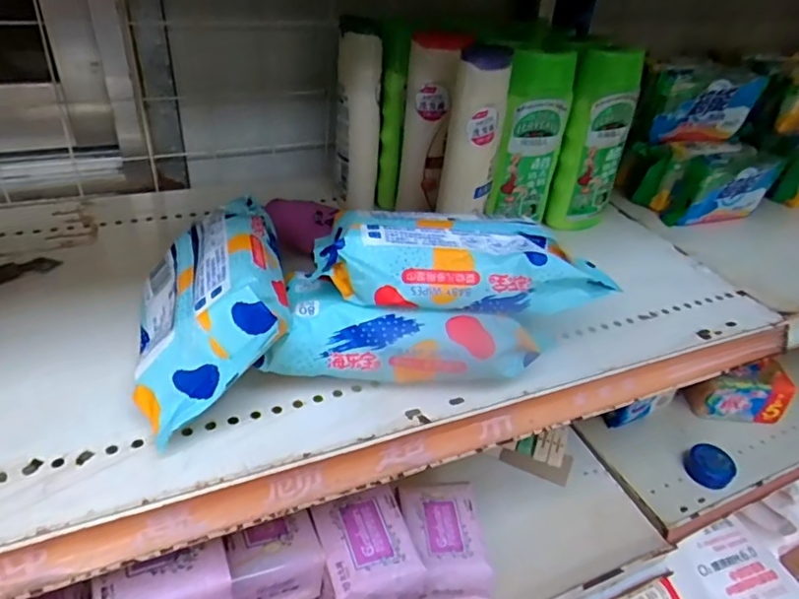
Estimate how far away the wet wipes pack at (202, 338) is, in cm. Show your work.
Edge pixels: (250, 198), (159, 447)
True size ≈ 15.9 cm
Size in the image = √((250 - 159)² + (447 - 198)²) = 265 px
Focal length ≈ 560 px
Distance = focal length × true size / size in the image = 560 × 15.9 / 265 = 33.6 cm
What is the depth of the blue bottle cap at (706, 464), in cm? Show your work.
Edge pixels: (683, 466), (736, 466)
True size ≈ 6.6 cm
Size in the image = 736 - 683 = 53 px
Distance = focal length × true size / size in the image = 560 × 6.6 / 53 = 69.7 cm
